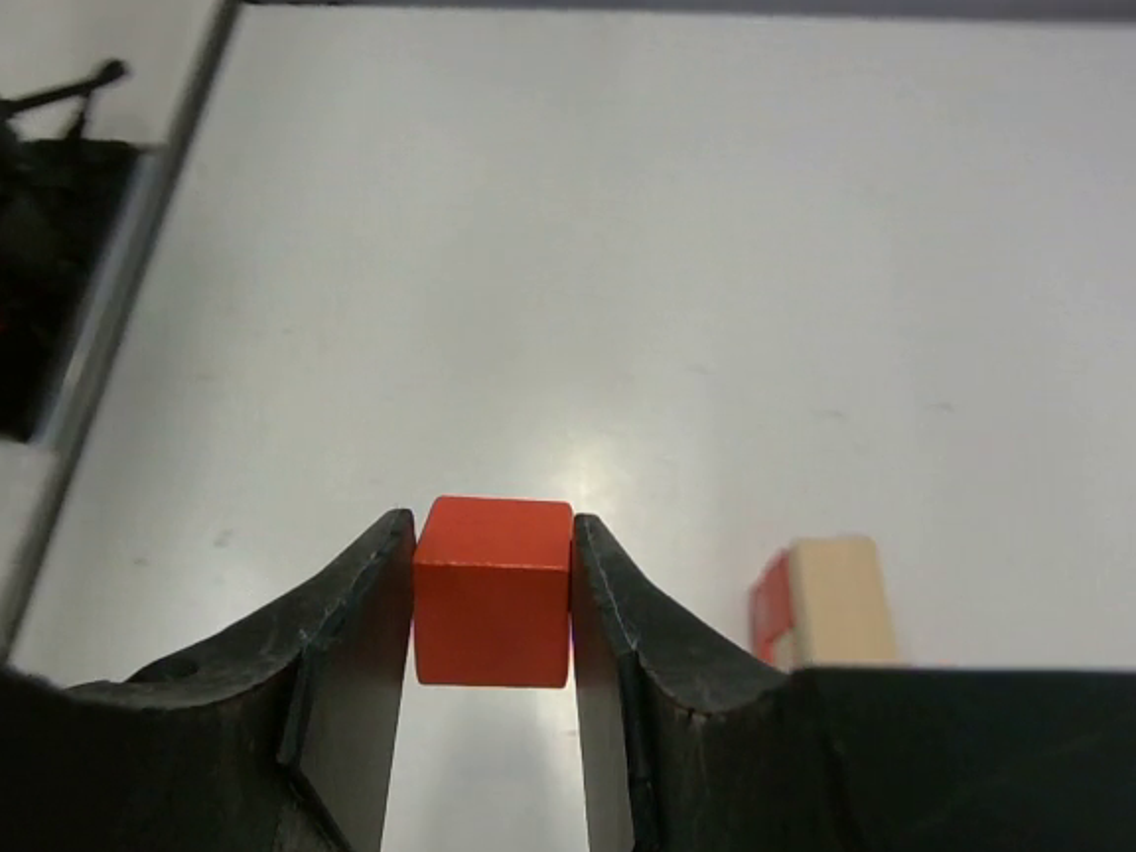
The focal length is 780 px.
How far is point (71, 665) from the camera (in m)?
0.341
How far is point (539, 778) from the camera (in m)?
0.316
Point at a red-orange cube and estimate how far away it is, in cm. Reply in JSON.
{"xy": [494, 557], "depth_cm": 14.1}
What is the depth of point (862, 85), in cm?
49.3
